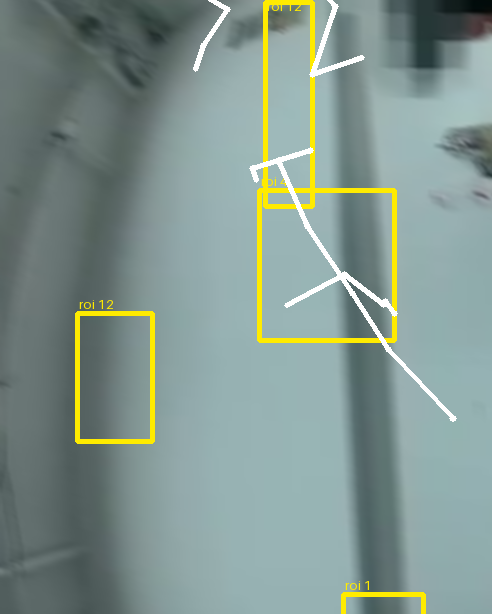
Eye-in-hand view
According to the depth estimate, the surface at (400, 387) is 1.27 metres from the camera.
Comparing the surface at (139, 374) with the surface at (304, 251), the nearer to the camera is the surface at (304, 251).
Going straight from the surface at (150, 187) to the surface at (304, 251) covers 1.19 metres.
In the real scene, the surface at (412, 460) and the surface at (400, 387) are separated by 0.31 metres, point to point.
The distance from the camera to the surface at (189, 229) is 1.90 metres.
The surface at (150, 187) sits 2.19 metres from the camera.
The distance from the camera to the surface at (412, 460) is 1.17 metres.
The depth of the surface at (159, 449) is 1.64 metres.
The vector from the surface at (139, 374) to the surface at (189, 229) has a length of 0.78 metres.
